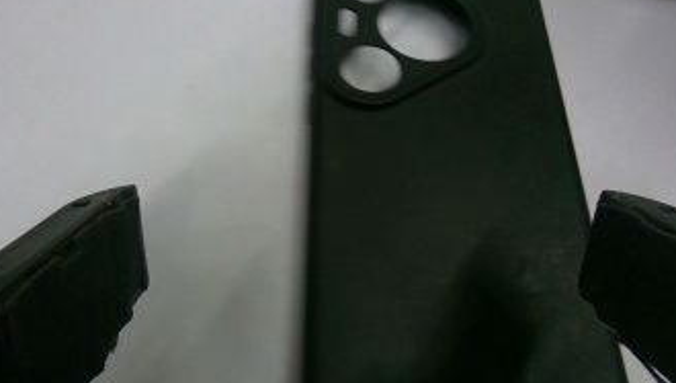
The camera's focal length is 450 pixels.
* **nearer the camera, the point at (x=619, y=240) or the point at (x=611, y=336):** point at (x=619, y=240)
* **the point at (x=103, y=56) range from camera (inches):** 5.7
* **more distant of the point at (x=283, y=320) / the point at (x=517, y=35):** point at (x=517, y=35)
